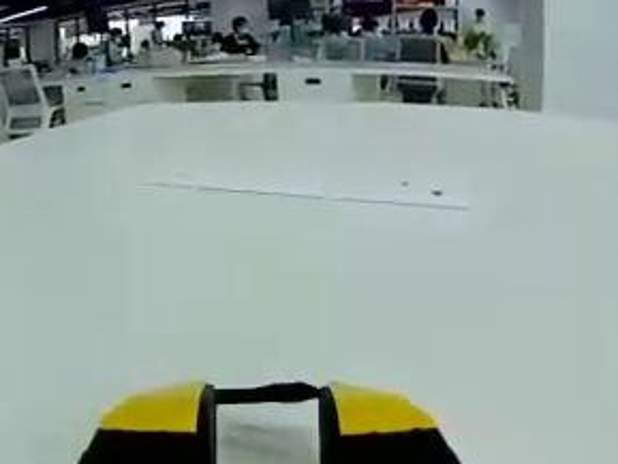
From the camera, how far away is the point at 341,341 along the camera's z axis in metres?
0.182

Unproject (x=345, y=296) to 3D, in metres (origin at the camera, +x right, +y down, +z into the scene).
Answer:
(0.018, 0.031, 0.215)

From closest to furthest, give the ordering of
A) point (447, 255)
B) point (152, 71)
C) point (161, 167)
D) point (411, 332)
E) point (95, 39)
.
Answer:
point (411, 332), point (447, 255), point (161, 167), point (152, 71), point (95, 39)

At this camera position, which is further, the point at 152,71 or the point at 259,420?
the point at 152,71

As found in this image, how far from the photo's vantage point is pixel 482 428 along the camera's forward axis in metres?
0.132

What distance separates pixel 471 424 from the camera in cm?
13.4

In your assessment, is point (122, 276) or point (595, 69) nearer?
point (122, 276)

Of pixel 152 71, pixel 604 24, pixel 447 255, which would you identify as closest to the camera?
pixel 447 255

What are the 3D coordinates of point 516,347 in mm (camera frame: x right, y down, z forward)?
(87, 49, 170)

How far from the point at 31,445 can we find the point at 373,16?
5.327m

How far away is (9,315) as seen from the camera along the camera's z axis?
0.188 m

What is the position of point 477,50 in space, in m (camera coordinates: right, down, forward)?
(1.878, -1.933, 4.379)

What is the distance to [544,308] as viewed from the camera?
19.2 centimetres

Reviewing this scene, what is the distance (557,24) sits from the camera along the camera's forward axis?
6.714ft

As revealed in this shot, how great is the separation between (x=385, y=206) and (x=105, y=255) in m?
0.197

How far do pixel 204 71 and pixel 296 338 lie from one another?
283.2 cm

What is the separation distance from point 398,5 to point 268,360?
529.7cm

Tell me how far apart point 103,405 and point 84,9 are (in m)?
5.906

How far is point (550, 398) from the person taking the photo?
0.139 m

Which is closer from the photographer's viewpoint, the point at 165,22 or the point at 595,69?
the point at 595,69

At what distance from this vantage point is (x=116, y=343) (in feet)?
0.582

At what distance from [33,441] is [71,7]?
598.3 centimetres

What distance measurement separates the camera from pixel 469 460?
0.120 meters
